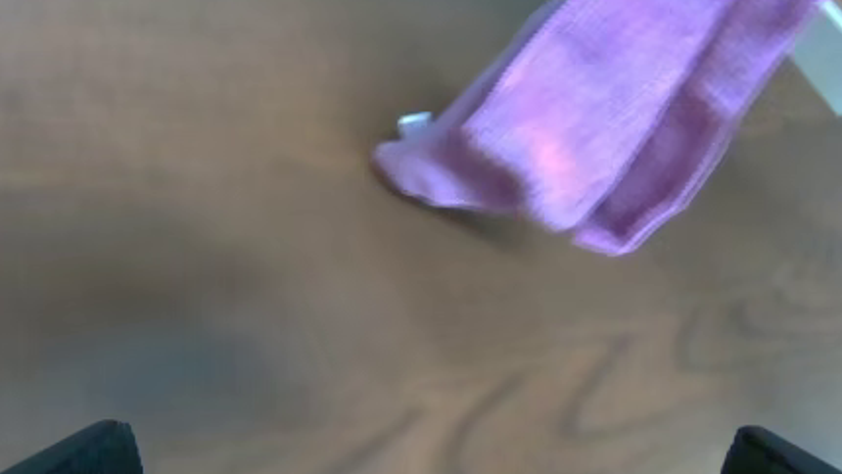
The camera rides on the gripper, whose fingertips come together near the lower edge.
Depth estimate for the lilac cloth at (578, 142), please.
33.8 centimetres
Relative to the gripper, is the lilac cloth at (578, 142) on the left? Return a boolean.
false
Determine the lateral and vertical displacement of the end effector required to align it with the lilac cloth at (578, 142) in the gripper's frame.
right: 8.2 centimetres and down: 3.5 centimetres
